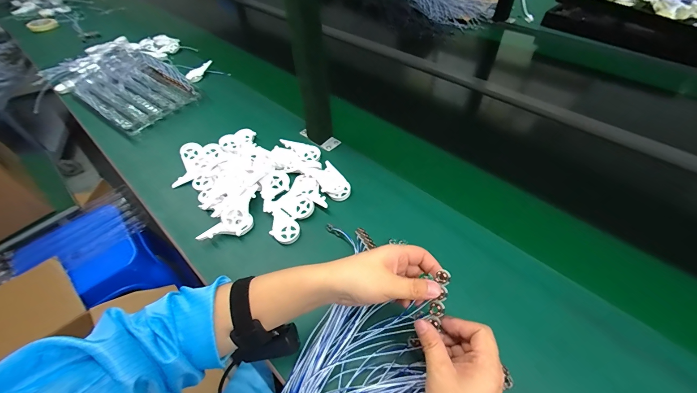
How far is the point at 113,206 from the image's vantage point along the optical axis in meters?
0.96

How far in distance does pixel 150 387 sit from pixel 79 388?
2.45 inches

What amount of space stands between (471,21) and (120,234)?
52.99 inches

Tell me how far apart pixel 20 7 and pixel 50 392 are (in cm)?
173.7

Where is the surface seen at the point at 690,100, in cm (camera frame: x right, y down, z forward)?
(106.6, -30.0, 94.9)

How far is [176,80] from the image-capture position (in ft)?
2.76

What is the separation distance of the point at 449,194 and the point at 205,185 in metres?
0.51

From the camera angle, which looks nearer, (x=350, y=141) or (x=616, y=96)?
(x=350, y=141)

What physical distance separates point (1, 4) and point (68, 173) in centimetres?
76.6

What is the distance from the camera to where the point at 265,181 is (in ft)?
1.95

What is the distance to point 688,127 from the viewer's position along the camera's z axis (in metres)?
0.99

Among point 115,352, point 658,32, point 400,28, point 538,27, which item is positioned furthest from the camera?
point 400,28

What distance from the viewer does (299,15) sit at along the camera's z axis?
50.9 cm

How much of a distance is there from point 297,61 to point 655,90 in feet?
3.87

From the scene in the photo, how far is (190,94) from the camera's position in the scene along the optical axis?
2.642ft

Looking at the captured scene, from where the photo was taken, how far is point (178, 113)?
30.63 inches

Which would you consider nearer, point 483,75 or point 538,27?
point 538,27

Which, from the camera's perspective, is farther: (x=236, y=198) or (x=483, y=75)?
(x=483, y=75)

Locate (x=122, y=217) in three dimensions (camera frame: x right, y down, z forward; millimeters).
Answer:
(-689, 65, 927)

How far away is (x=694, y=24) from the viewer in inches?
32.77

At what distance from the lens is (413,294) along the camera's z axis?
0.33 meters

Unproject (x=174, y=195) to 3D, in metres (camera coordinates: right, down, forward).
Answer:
(-0.349, -0.002, 0.607)

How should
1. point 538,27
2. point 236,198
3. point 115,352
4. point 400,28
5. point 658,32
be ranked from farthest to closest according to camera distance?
point 400,28 → point 538,27 → point 658,32 → point 236,198 → point 115,352
